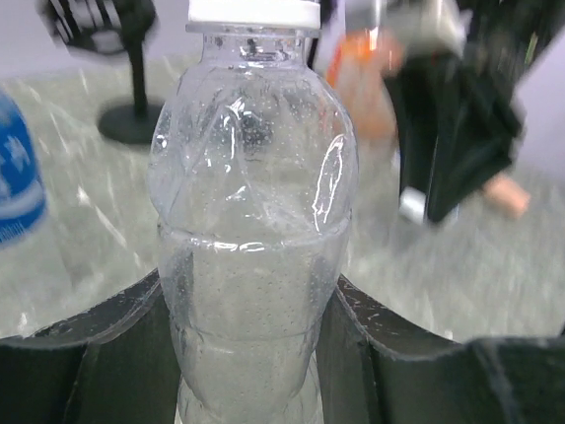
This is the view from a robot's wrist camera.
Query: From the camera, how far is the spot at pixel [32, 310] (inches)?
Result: about 11.5in
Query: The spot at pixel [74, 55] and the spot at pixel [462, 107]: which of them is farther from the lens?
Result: the spot at pixel [74, 55]
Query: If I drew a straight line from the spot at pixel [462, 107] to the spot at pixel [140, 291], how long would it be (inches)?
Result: about 10.2in
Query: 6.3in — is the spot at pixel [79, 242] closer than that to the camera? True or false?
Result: false
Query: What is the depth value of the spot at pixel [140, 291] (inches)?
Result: about 4.0in
